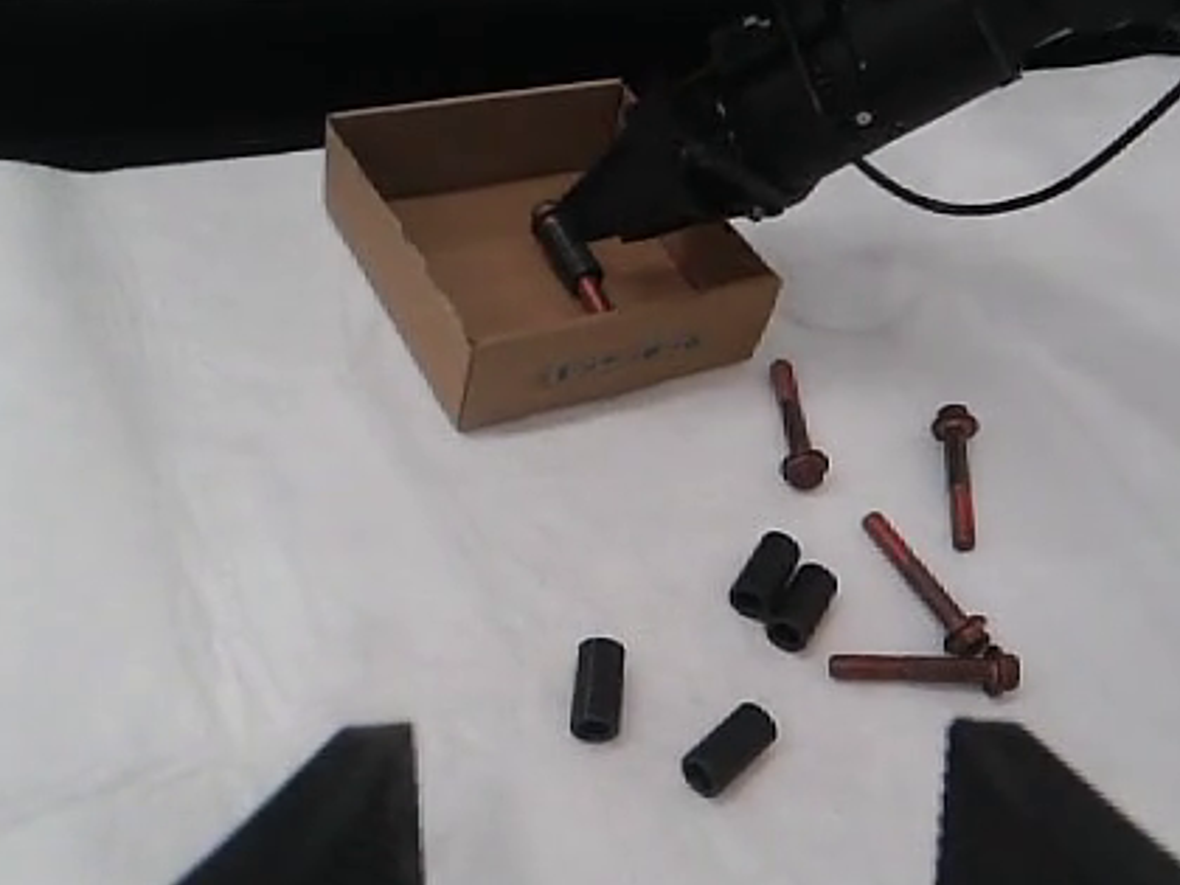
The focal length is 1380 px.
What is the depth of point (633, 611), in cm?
54.3
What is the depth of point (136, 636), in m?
0.487
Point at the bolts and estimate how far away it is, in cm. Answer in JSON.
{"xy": [965, 473], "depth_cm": 62.3}
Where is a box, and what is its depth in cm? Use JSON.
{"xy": [582, 358], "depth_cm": 58.4}
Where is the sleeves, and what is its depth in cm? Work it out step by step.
Position in the image: (599, 692)
Edges: (595, 743), (600, 639)
Apparent size = √((600 − 595)² + (743 − 639)²) = 104 px
Real size ≈ 3.7 cm
Depth = focal length × real size ÷ apparent size = 1380 × 3.7 ÷ 104 = 49.1 cm
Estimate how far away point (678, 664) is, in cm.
53.2
